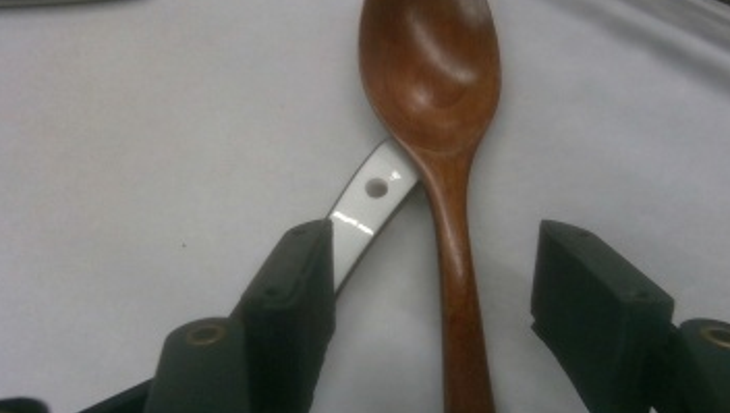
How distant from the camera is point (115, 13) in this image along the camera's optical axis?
0.558ft

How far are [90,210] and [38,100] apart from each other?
0.05m

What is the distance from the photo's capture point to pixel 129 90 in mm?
161

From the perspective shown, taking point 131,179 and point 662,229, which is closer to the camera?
point 662,229

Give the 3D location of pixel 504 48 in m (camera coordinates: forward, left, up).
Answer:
(0.143, -0.045, 0.050)

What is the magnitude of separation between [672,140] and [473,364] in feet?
0.29

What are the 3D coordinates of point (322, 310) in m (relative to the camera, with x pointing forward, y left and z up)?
(0.086, 0.008, -0.020)

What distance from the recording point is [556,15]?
0.467ft

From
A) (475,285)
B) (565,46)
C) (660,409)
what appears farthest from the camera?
(565,46)

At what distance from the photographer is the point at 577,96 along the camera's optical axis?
0.14 meters

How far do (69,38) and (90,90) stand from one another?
2.4cm

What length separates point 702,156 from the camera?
12.4 centimetres

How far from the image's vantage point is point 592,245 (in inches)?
3.20

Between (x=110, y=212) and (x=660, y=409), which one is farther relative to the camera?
(x=110, y=212)

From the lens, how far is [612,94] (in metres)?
0.13

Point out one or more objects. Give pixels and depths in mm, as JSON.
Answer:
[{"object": "white spoon", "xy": [363, 212], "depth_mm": 123}, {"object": "wooden spoon", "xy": [442, 129], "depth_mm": 127}]

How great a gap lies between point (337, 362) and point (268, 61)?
0.328 ft

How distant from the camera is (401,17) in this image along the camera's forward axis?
0.13m
